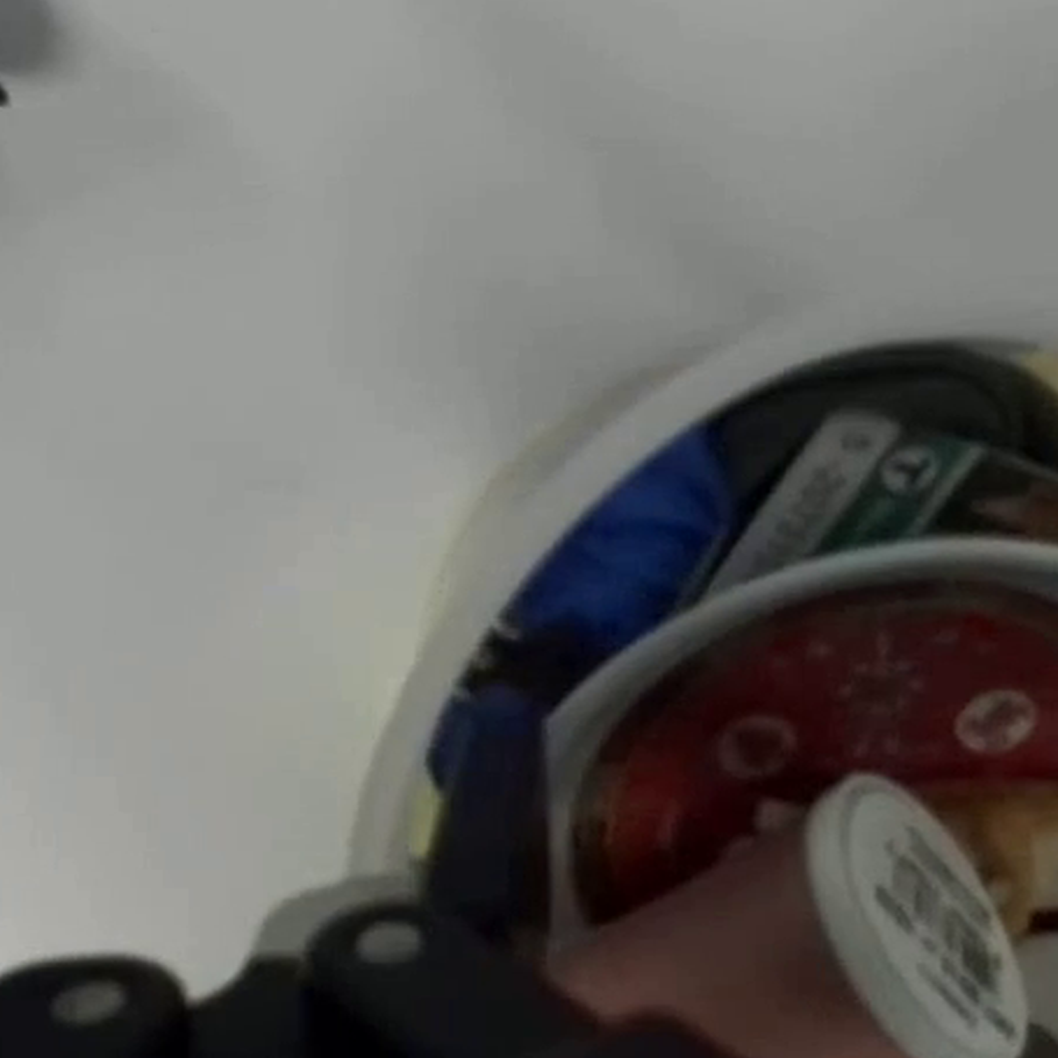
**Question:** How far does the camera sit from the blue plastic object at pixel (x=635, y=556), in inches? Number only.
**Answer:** 7.8

